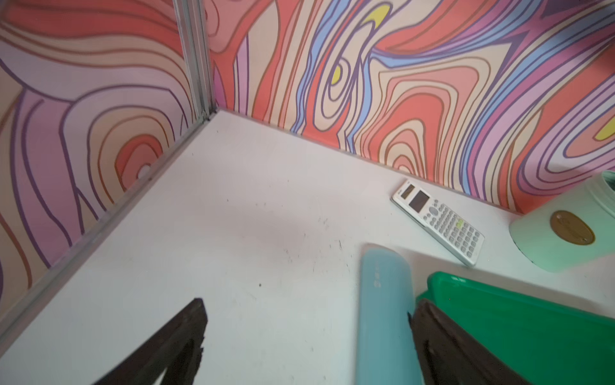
Input: Guess how far point x=209, y=370 is from the lens.
[A] 23cm [B] 12cm [C] 84cm [D] 43cm
Output: [A]
Input: Guess how far point x=563, y=343 is from the lens.
[A] 10cm [B] 18cm [C] 6cm [D] 32cm
Output: [D]
Input: Guess how far point x=65, y=247 is from the lens.
[A] 29cm [B] 8cm [C] 16cm [D] 53cm
Output: [A]
Input: Guess how far point x=480, y=125 is from the lens.
[A] 64cm [B] 27cm [C] 41cm
Output: [C]
Input: Guess how far point x=79, y=150 is from the lens.
[A] 27cm [B] 13cm
Output: [A]
Input: Guess how far point x=557, y=113 is from the lens.
[A] 19cm [B] 37cm
Output: [B]
Input: Quick one: depth of point x=251, y=71?
[A] 28cm [B] 44cm
Output: [B]
